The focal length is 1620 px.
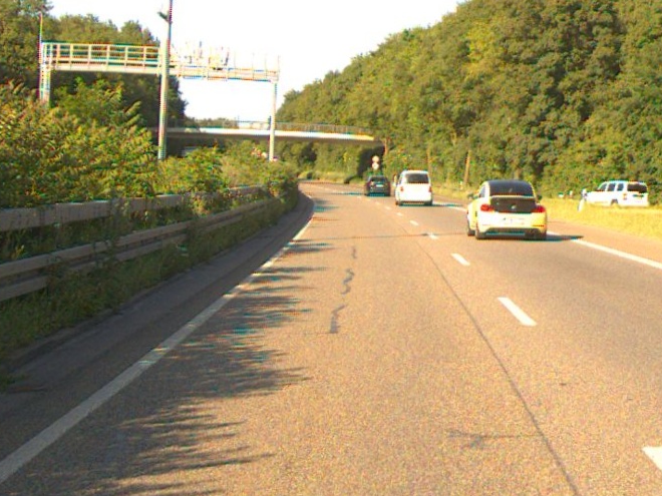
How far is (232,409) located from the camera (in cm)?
1096

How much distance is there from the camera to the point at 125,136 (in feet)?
93.0

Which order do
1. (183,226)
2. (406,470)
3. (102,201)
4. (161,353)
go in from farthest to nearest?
(183,226), (102,201), (161,353), (406,470)

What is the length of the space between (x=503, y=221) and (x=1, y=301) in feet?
89.8

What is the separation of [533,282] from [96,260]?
8134mm

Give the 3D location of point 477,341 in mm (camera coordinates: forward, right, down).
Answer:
(15652, 1419, 863)

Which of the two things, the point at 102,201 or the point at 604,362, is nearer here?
the point at 604,362

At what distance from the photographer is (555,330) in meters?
16.7

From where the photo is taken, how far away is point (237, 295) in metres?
21.3

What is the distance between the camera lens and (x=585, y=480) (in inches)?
330

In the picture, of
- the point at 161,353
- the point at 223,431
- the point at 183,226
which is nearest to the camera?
the point at 223,431

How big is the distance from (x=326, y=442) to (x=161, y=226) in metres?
15.1

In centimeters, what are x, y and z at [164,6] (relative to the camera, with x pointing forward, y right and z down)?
(3433, -349, -487)

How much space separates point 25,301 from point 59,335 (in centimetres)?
45

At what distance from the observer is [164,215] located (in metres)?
26.6

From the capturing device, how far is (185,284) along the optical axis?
23104mm

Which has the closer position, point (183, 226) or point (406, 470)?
point (406, 470)

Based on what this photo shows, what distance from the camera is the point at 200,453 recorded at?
9236 millimetres

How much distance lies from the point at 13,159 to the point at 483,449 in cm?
671

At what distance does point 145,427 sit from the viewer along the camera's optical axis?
33.2 feet

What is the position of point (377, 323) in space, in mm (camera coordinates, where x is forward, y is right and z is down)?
(17362, 508, 768)

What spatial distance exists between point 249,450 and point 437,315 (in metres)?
9.10

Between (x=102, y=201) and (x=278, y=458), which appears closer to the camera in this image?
(x=278, y=458)
